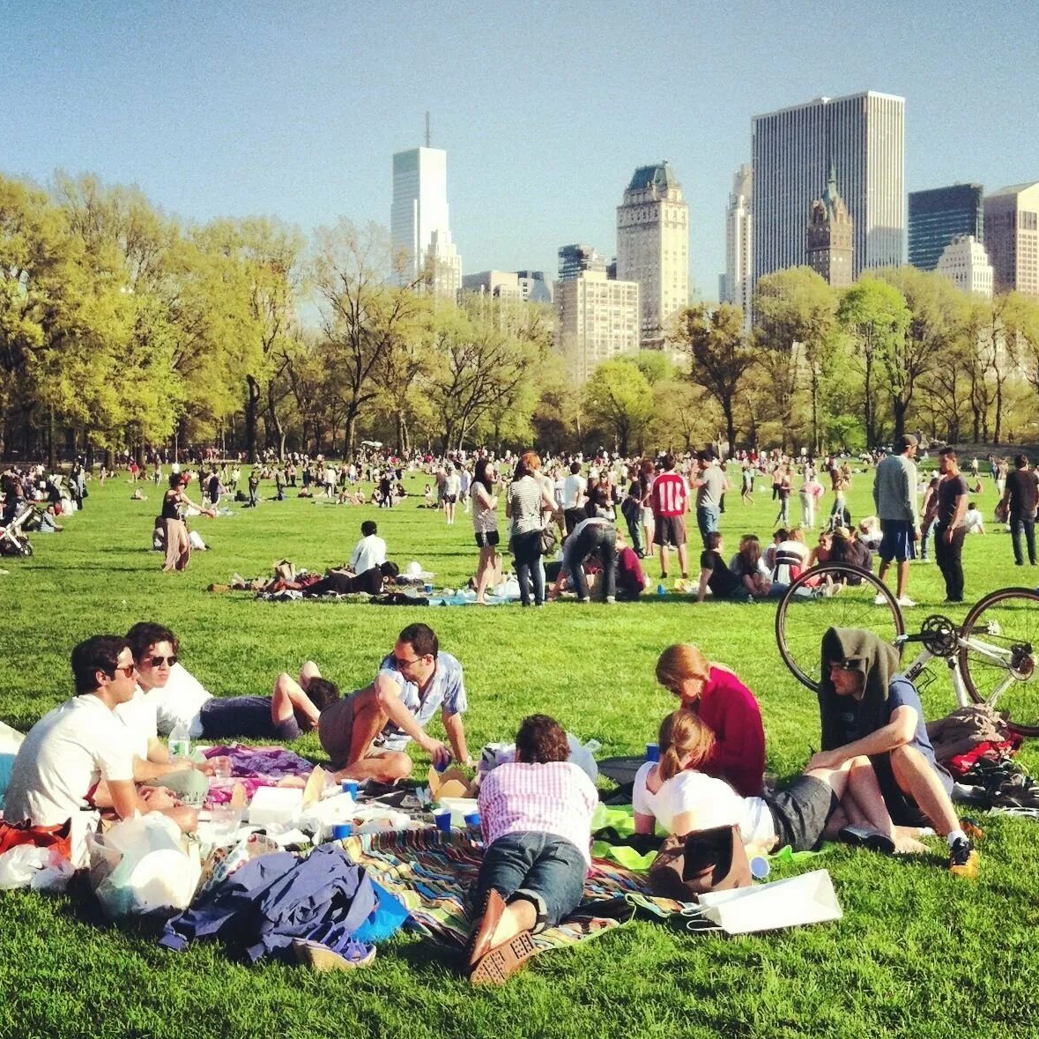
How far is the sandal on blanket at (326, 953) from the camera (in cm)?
496.1
